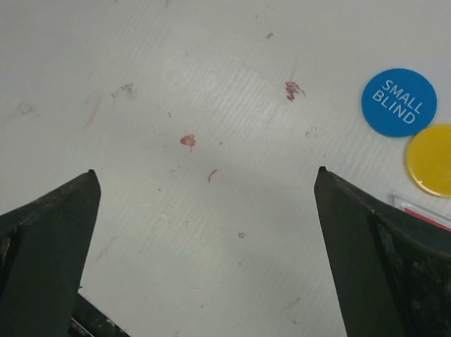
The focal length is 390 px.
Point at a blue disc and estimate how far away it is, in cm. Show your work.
Position in the image: (398, 97)
Opposite edges: (399, 69), (399, 137)
Size in pixels = 137 − 69 = 68 px
Real size ≈ 5.0 cm
Depth = focal length × real size / size in pixels = 390 × 5.0 / 68 = 28.7 cm
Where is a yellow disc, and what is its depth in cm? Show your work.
Position in the image: (446, 156)
Opposite edges: (447, 125), (447, 196)
Size in pixels = 196 − 125 = 71 px
Real size ≈ 4.8 cm
Depth = focal length × real size / size in pixels = 390 × 4.8 / 71 = 26.4 cm
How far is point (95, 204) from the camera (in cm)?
14.5
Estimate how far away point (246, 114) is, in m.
0.306
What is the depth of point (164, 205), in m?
0.313
